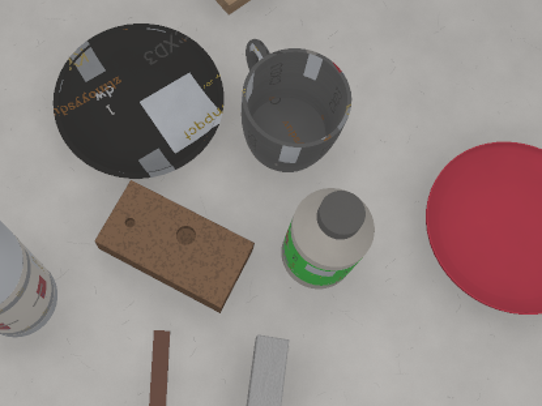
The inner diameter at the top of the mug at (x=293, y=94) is 7.6 centimetres.
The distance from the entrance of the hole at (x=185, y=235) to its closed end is 0.7 centimetres.
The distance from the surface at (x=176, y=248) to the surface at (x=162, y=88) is 15.0 centimetres.
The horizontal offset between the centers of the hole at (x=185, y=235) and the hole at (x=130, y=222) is 4.5 centimetres.
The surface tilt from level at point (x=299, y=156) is 88°.
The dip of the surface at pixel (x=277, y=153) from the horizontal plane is 88°.
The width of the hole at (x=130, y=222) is 0.8 centimetres.
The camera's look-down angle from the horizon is 72°.
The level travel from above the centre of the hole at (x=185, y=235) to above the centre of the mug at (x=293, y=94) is 12.6 centimetres.
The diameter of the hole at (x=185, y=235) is 1.5 centimetres.
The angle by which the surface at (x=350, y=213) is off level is 0°.
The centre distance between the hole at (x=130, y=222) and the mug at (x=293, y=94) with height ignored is 15.3 centimetres.
